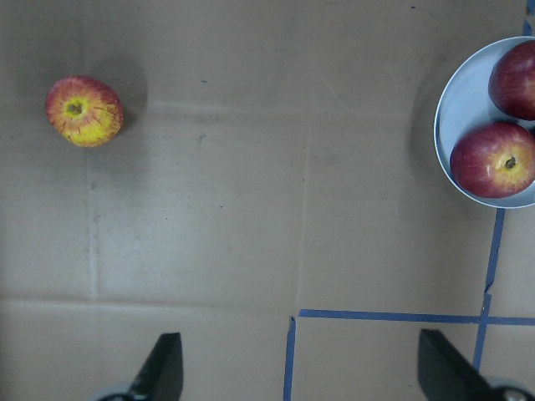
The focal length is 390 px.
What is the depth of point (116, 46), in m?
0.42
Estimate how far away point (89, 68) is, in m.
0.43
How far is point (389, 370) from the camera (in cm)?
49.3
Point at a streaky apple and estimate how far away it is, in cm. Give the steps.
Position in the image: (493, 159)
Opposite edges: (492, 122), (492, 197)
Apparent span = 197 - 122 = 75 px
Physical span ≈ 7.6 cm
Distance = focal length * physical span / apparent span = 390 * 7.6 / 75 = 39.5 cm
